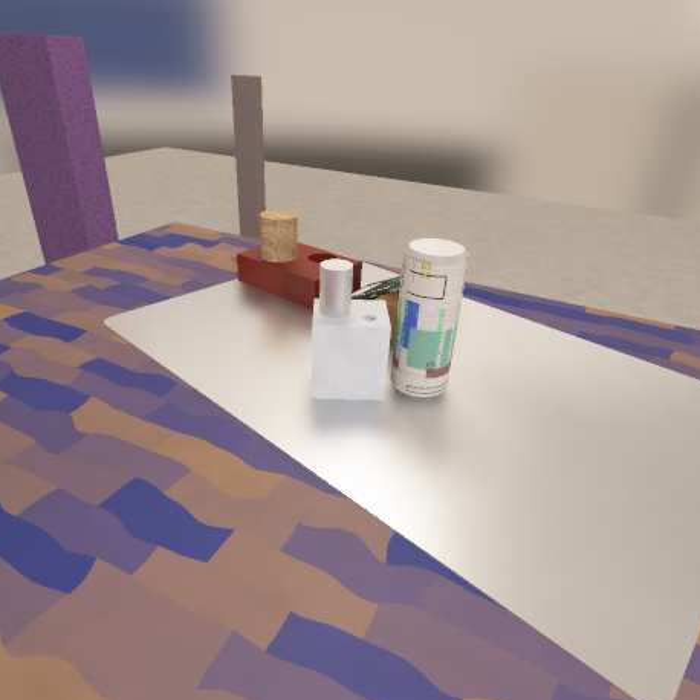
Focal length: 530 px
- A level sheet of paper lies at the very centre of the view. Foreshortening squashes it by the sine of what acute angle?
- 29°.
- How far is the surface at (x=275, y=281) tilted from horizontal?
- 90°.
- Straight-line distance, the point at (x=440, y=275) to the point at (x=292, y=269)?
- 26.9 cm.
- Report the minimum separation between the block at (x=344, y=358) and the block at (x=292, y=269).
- 13.3 cm.
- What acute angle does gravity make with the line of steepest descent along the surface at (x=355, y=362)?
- 0°.
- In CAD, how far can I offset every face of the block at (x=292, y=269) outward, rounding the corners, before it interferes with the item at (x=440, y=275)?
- 16.3 cm.
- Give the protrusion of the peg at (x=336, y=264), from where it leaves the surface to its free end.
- 4.2 cm.
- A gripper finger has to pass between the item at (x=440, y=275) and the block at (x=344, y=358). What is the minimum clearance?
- 0.8 cm.
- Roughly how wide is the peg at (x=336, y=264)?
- 2.7 cm.
